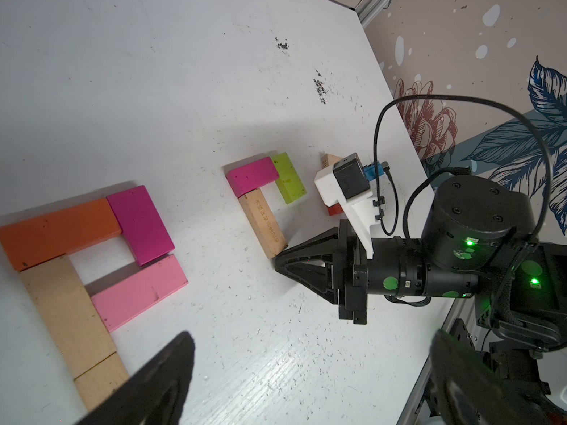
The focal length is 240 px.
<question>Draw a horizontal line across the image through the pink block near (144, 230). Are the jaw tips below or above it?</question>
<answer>In the image, the jaw tips are below the pink block near (144, 230).</answer>
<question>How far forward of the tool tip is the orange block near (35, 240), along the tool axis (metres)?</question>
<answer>Estimated 0.076 metres.</answer>
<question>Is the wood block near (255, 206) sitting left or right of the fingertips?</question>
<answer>Looks like left.</answer>
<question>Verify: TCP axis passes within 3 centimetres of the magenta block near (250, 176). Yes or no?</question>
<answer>no</answer>
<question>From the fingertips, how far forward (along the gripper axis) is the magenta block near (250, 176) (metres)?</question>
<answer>0.208 metres from the fingertips.</answer>
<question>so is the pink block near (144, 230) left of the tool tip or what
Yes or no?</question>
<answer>yes</answer>
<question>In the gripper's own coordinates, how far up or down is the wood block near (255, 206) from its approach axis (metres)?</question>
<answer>Go 0.042 metres down.</answer>
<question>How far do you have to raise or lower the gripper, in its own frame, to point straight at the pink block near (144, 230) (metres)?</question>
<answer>Move the gripper 0.025 metres down.</answer>
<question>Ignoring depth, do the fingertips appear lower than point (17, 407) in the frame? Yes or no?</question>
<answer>No.</answer>
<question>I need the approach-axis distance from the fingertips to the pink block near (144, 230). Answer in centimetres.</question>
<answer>Approx. 11.2 centimetres.</answer>
